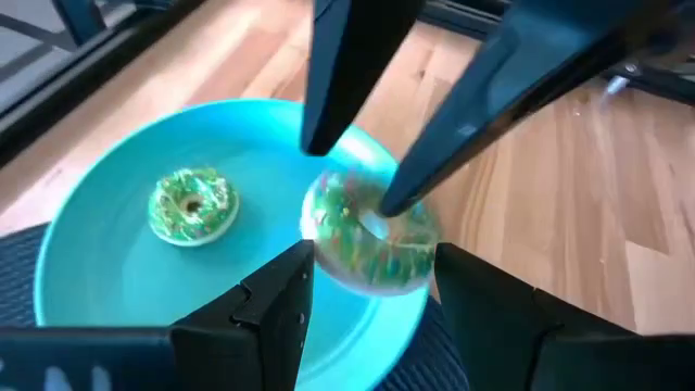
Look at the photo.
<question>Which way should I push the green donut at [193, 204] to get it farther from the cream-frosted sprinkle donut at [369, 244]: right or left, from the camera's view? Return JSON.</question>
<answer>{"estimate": "left"}</answer>
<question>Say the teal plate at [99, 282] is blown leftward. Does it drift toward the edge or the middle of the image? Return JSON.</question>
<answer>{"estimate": "the edge"}</answer>
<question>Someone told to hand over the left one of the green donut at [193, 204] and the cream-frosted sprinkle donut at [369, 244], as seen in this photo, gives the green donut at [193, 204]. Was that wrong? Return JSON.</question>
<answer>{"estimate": "no"}</answer>
